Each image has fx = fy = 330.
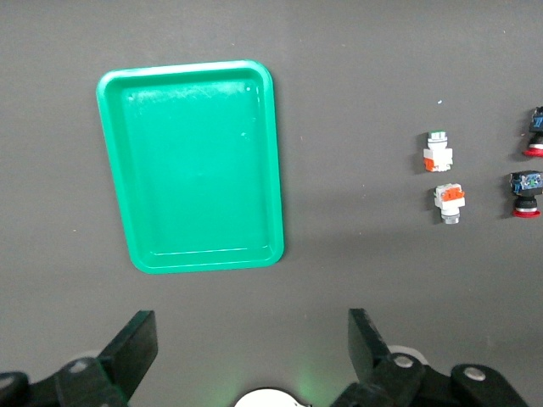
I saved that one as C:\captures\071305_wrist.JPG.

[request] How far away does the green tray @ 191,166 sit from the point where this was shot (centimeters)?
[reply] 54.4
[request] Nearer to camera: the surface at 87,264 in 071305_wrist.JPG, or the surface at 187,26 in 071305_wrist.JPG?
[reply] surface at 187,26 in 071305_wrist.JPG
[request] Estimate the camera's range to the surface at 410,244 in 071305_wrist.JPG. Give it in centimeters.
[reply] 58.9
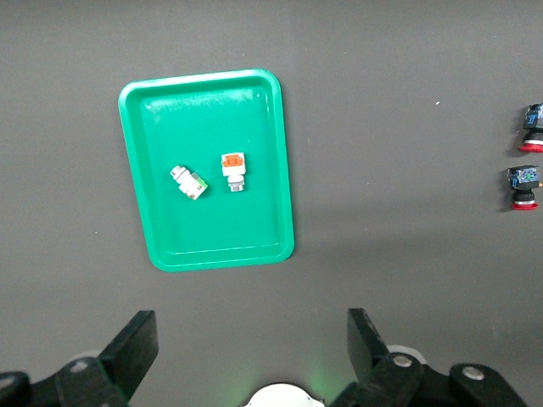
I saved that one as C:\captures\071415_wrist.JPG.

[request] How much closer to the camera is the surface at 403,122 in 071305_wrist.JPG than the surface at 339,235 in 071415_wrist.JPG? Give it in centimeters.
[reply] 8.4
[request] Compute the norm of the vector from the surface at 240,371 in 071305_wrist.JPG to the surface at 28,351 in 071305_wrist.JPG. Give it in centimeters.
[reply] 42.0
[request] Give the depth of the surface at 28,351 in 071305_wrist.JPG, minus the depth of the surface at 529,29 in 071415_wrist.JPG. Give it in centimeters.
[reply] 11.7
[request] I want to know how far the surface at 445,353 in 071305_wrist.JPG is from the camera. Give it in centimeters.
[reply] 65.4
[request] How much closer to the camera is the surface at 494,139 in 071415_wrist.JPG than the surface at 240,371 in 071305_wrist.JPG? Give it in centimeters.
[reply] 9.2
